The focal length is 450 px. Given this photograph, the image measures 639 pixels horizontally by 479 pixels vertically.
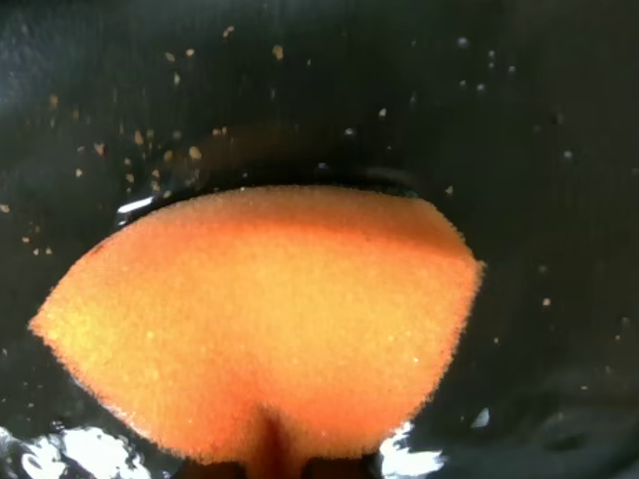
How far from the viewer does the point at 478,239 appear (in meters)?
0.089

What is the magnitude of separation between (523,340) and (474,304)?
0.016 metres

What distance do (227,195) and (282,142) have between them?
0.013 metres

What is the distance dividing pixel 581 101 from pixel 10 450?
0.455 ft

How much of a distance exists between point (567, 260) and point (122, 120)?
0.290 feet

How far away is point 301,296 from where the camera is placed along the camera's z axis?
6.7 cm

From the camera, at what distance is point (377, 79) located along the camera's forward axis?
7.5 cm

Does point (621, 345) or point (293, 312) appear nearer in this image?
point (293, 312)

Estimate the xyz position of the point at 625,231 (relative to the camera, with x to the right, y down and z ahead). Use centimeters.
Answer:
(6.0, -0.2, 9.3)

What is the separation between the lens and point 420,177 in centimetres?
8.2

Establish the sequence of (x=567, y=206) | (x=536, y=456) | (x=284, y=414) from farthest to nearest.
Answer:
(x=536, y=456), (x=567, y=206), (x=284, y=414)

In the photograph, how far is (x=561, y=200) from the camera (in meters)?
0.089

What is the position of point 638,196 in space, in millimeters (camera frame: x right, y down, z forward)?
(60, -8, 90)

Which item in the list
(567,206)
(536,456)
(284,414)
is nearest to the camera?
(284,414)

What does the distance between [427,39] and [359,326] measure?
0.154ft

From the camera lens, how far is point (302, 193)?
2.89 inches

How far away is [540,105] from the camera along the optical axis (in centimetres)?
8.1

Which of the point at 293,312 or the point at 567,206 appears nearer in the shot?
the point at 293,312

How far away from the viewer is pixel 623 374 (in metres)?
0.106

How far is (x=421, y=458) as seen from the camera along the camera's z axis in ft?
0.361

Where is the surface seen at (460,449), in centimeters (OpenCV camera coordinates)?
(3.3, 5.0, 11.0)

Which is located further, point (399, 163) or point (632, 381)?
point (632, 381)
